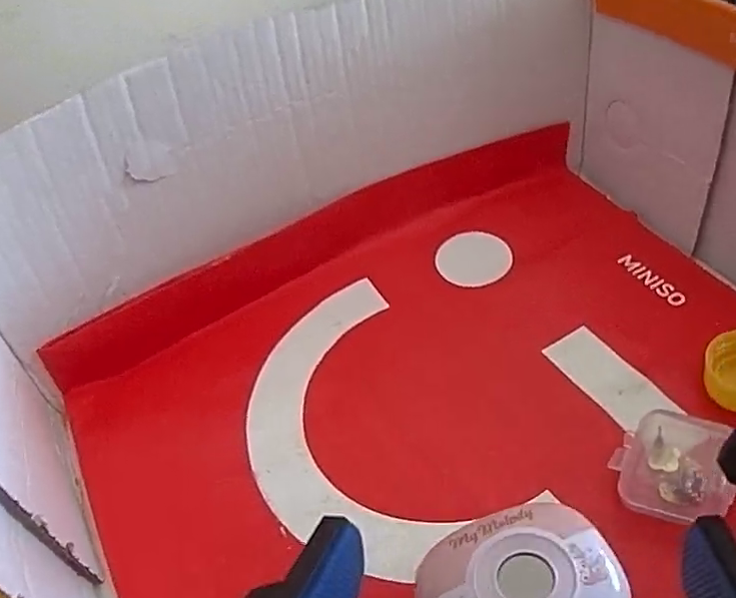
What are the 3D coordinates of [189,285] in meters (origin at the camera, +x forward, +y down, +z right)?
(0.238, -0.006, -0.071)

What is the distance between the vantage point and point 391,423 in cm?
20.4

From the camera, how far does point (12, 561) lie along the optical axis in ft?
0.425

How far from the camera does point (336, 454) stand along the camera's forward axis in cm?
19.8

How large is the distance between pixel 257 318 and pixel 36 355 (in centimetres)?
9.4

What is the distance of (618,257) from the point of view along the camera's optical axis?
0.247 meters

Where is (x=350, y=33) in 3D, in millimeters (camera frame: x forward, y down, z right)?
(219, -100, -11)

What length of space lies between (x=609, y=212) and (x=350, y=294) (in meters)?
0.125

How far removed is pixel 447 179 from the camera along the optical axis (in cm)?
27.2

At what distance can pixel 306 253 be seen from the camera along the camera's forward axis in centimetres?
25.8

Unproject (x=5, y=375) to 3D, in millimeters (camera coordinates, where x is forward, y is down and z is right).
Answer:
(190, 22, -131)

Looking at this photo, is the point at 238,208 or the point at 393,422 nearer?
the point at 393,422

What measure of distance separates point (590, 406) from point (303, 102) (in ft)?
0.503

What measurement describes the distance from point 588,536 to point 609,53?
21.2cm

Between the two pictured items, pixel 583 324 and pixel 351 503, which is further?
pixel 583 324

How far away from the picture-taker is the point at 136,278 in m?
0.228

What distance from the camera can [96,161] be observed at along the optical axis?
19.9 centimetres

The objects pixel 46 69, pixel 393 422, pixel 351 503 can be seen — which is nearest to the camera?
pixel 351 503

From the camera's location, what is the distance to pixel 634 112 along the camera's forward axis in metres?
0.250

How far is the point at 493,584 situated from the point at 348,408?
0.305 feet

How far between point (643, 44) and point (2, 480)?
27.9cm

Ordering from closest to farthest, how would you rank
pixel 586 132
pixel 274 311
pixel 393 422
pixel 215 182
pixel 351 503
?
pixel 351 503 < pixel 393 422 < pixel 215 182 < pixel 274 311 < pixel 586 132

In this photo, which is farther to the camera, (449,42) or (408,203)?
(408,203)
